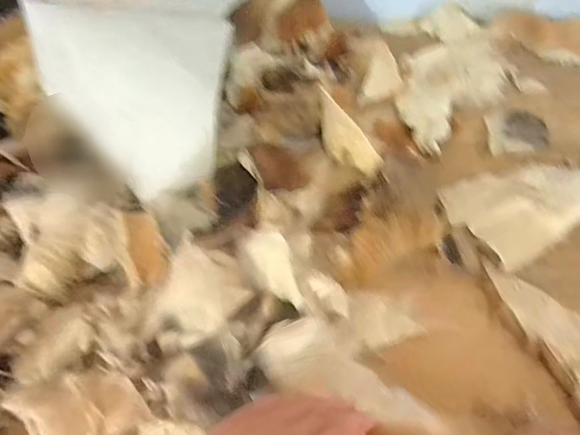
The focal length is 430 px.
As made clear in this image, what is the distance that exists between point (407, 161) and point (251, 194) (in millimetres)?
206

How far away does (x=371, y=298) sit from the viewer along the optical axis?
483 mm

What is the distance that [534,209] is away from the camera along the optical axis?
500 millimetres

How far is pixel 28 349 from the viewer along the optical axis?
441 mm

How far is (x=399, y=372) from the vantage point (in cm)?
43.6

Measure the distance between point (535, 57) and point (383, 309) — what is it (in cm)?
55.7

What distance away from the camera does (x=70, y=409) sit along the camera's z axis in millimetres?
423

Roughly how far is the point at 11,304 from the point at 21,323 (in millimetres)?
34

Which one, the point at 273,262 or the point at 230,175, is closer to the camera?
the point at 273,262

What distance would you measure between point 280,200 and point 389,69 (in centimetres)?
28.4

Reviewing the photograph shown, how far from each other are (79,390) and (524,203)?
0.52 meters

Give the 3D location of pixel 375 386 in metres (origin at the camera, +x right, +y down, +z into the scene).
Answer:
(0.073, 0.143, 0.362)

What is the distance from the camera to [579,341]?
1.401 ft

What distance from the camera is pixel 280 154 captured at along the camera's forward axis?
0.56 metres

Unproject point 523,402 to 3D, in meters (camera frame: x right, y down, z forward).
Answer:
(0.229, 0.182, 0.409)

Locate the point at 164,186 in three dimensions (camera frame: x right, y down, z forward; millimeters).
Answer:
(-149, -37, 527)

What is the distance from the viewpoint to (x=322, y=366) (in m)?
0.38

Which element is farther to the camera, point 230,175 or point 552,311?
point 230,175

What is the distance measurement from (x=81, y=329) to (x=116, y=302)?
4.0 centimetres

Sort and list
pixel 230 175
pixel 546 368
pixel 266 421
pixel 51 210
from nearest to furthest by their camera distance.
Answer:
pixel 266 421, pixel 546 368, pixel 51 210, pixel 230 175

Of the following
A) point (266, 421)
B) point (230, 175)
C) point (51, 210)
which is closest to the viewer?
point (266, 421)

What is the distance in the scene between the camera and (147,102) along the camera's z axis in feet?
1.66

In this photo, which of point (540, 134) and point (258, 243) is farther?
point (540, 134)
